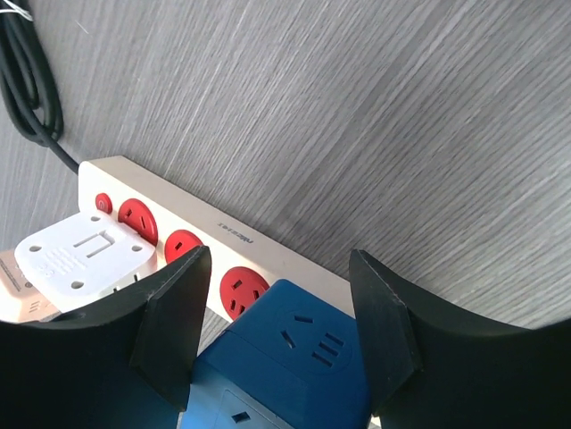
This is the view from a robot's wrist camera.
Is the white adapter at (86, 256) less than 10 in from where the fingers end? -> Yes.
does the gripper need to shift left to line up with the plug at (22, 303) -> Yes.
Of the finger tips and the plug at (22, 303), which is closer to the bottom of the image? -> The plug at (22, 303).
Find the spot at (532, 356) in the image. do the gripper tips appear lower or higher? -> Higher.
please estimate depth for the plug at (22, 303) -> 12.0 in.
